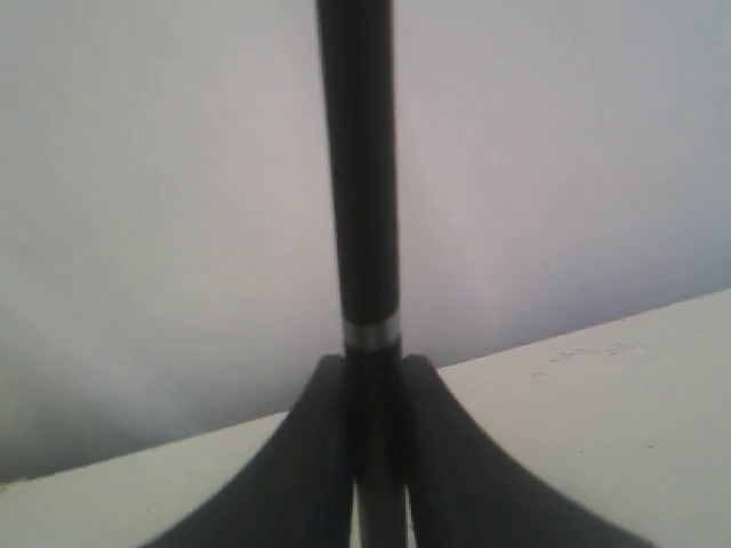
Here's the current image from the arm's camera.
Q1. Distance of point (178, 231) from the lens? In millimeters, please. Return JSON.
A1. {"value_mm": 636}

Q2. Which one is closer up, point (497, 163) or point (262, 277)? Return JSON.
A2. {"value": "point (497, 163)"}

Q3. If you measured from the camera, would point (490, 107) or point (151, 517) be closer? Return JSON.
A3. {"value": "point (490, 107)"}

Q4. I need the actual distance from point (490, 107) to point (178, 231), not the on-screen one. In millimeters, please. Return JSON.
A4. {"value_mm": 365}

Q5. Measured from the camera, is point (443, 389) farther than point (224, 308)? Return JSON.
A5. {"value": false}

